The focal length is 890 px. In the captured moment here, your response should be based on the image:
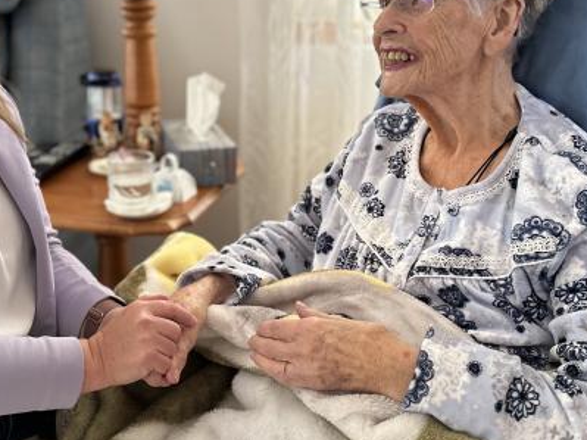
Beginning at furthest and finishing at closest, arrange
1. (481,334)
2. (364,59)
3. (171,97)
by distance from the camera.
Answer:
1. (171,97)
2. (364,59)
3. (481,334)

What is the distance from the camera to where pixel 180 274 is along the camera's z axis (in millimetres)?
1370

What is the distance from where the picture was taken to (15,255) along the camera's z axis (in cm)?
119

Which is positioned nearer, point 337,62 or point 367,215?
point 367,215

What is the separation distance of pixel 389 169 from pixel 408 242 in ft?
0.44

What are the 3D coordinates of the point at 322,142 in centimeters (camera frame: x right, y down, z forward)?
(7, -19, 212)

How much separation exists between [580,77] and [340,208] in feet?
1.28

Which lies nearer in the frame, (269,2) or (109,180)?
(109,180)

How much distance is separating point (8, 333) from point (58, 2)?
1230mm

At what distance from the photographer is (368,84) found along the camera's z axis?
2082 mm

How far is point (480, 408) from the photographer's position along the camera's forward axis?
102 centimetres

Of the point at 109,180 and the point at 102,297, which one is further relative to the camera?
the point at 109,180

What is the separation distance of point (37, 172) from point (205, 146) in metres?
0.38

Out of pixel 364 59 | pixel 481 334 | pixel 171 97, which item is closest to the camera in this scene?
pixel 481 334

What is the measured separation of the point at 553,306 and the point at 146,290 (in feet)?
1.90

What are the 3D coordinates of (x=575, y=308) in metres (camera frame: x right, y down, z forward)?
(0.34, 0.10, 1.10)

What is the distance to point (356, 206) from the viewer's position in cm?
134

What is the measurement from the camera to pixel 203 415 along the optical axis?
1.18 metres

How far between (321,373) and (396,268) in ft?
0.72

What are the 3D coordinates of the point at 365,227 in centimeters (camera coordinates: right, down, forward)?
(10, 1, 132)

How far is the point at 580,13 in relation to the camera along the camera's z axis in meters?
1.28

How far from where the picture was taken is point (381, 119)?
140 cm

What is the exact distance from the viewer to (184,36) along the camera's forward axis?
2362mm
